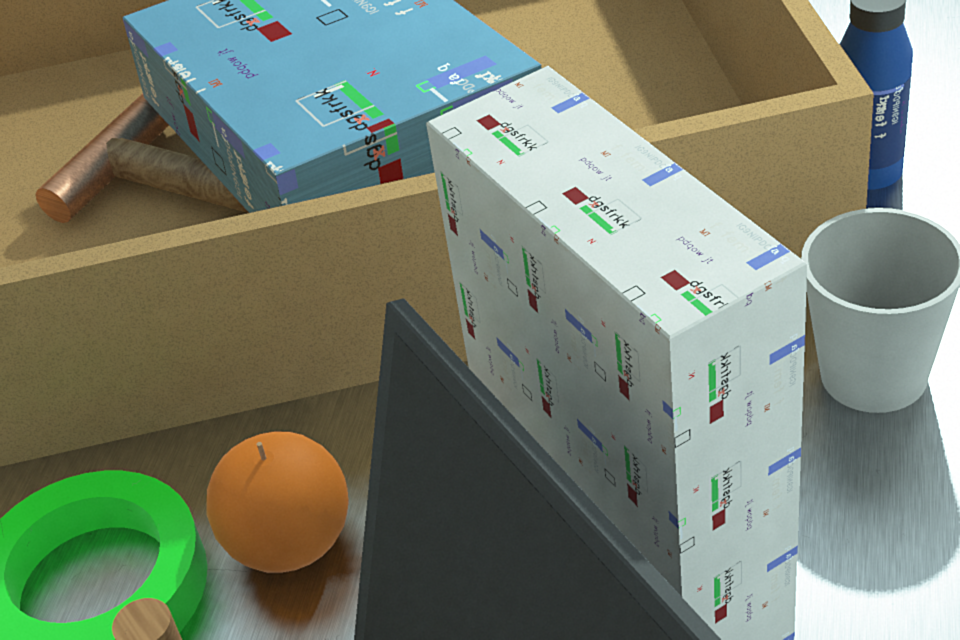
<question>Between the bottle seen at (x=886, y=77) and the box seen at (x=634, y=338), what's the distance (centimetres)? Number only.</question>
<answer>38.7</answer>
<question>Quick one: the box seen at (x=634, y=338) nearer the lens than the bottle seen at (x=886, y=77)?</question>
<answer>yes</answer>
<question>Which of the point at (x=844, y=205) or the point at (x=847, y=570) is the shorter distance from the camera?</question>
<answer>point at (x=847, y=570)</answer>
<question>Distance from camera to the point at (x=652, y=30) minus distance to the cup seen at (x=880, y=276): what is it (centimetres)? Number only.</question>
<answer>25.8</answer>
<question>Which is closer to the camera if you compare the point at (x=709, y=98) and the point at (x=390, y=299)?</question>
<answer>point at (x=390, y=299)</answer>
